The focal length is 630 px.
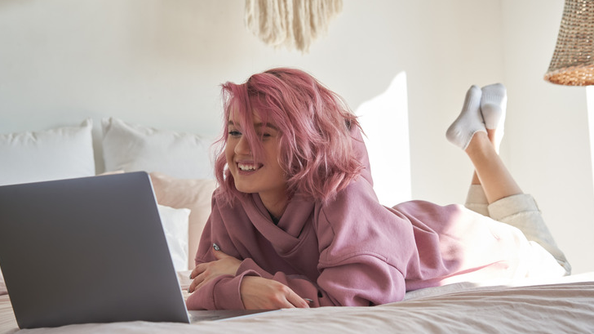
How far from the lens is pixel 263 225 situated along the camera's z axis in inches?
53.4

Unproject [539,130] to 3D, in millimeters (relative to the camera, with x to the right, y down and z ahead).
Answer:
(1254, -190, 3260)

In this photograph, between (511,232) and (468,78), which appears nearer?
(511,232)

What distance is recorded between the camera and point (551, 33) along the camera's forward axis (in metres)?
3.14

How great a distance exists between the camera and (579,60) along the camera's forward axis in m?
2.34

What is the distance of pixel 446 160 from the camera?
3299 millimetres

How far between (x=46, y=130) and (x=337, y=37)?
55.9 inches

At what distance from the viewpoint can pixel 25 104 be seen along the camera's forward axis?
2.44 meters

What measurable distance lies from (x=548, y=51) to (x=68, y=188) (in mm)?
2875

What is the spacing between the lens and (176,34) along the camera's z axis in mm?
2736

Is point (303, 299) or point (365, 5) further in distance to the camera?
point (365, 5)

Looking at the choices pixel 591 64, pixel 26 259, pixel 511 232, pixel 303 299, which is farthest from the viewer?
pixel 591 64

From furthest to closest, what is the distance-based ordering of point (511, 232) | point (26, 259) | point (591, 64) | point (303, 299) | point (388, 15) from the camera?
point (388, 15) > point (591, 64) > point (511, 232) > point (303, 299) > point (26, 259)

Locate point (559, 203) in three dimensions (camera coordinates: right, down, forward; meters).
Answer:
(1.30, 0.18, 3.12)

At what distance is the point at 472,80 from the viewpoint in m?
3.38

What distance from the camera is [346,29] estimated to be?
3097 millimetres

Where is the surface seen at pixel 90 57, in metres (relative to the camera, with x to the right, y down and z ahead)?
(-0.84, -0.45, 2.56)

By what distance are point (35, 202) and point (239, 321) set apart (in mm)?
330

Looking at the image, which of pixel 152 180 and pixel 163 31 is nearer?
pixel 152 180

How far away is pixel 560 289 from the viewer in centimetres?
98

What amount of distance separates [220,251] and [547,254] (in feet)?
3.58

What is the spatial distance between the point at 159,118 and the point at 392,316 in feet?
6.59

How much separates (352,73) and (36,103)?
146 cm
